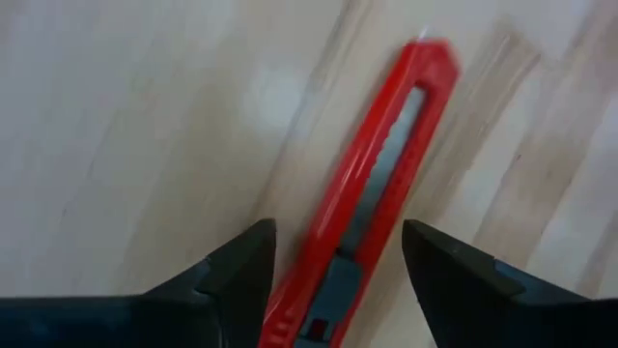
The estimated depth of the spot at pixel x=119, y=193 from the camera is 0.094 meters.
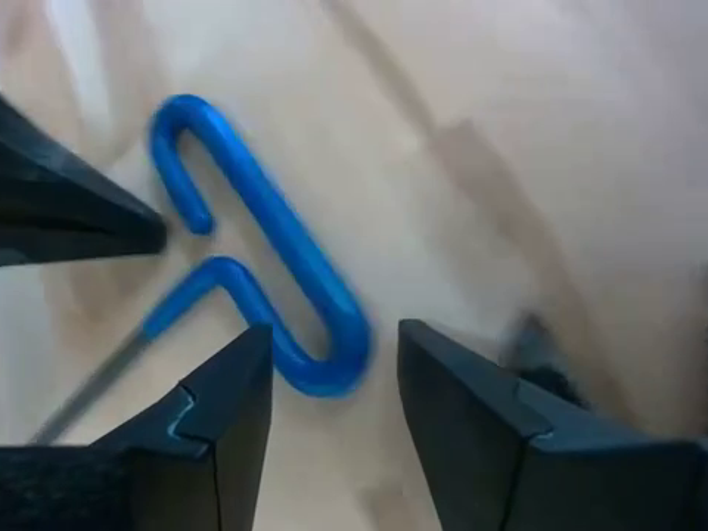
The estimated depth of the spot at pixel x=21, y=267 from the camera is 0.162 meters.
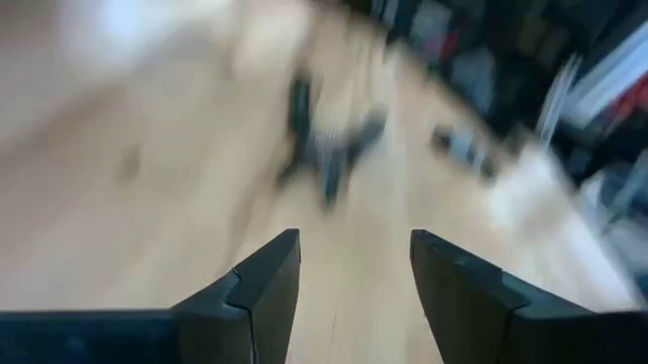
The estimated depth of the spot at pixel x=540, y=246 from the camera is 0.301 meters.
